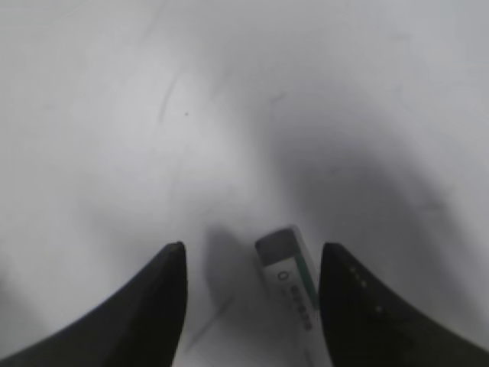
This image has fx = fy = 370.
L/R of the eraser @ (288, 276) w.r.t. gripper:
right
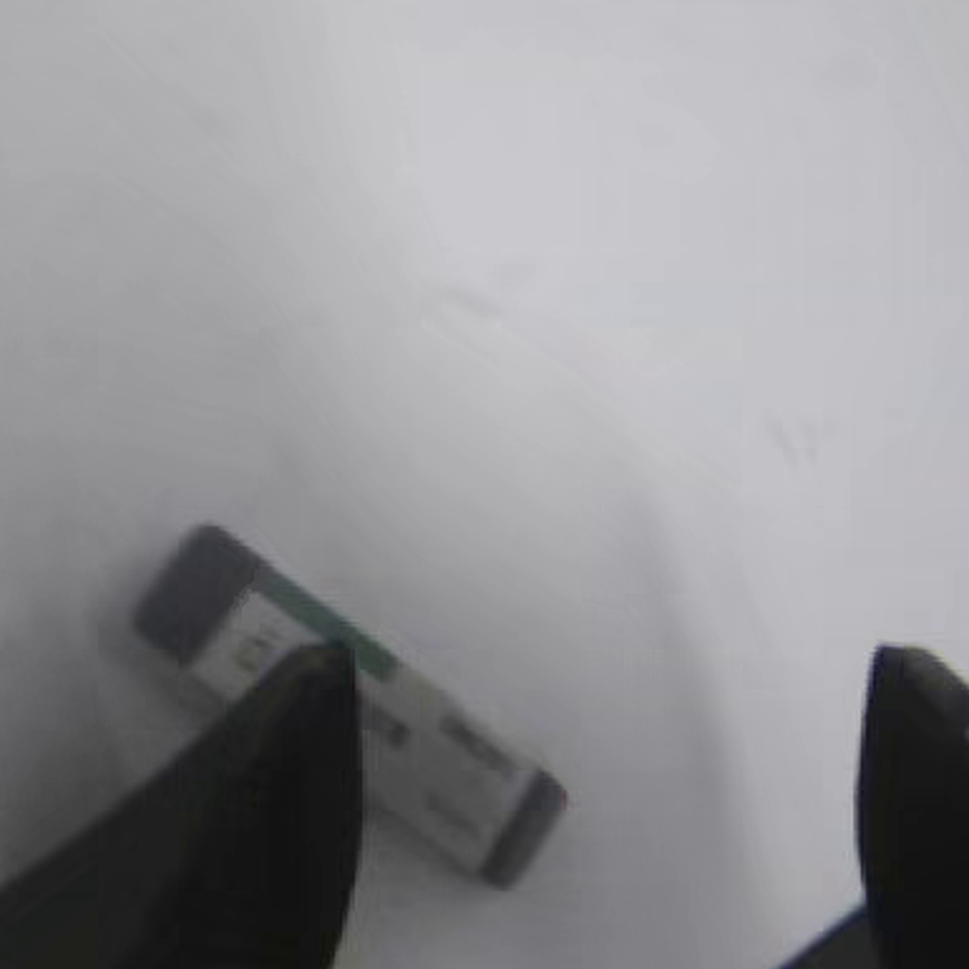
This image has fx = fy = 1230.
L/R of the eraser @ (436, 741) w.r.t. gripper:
left
